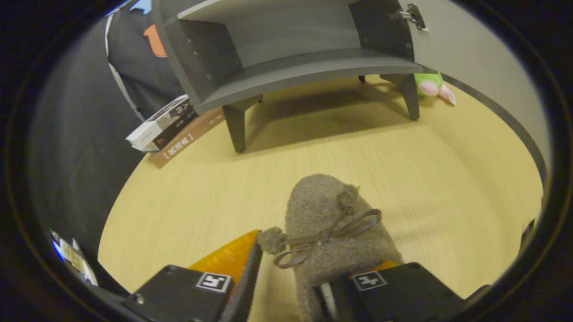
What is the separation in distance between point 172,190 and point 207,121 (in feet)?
0.87

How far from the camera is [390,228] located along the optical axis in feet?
0.47

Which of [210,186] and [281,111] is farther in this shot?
[281,111]

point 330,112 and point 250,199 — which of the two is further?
point 330,112

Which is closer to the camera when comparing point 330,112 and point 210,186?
point 210,186

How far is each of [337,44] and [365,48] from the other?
8.9cm

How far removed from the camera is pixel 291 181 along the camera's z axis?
0.801ft

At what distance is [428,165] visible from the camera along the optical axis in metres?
0.19

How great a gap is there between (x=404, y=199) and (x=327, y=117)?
0.844ft

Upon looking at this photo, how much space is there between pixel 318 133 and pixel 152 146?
42.8 centimetres

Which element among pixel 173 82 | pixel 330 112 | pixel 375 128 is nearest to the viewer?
pixel 375 128

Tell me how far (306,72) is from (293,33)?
296mm

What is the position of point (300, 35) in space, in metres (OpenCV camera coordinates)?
(0.041, -0.418, 0.379)

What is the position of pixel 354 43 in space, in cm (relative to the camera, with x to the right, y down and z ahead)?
(20.7, -41.2, 38.2)

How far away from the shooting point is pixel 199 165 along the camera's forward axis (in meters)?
0.35

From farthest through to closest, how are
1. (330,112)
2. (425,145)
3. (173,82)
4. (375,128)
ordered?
1. (173,82)
2. (330,112)
3. (375,128)
4. (425,145)

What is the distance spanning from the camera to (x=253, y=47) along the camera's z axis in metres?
0.40

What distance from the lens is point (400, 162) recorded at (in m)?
0.21

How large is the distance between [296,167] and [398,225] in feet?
0.56

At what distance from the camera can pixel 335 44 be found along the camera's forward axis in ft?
1.29

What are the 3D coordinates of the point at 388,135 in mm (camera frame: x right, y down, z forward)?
(178, -52, 267)

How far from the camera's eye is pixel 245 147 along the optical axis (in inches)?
13.59

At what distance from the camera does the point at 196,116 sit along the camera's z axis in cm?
48.0
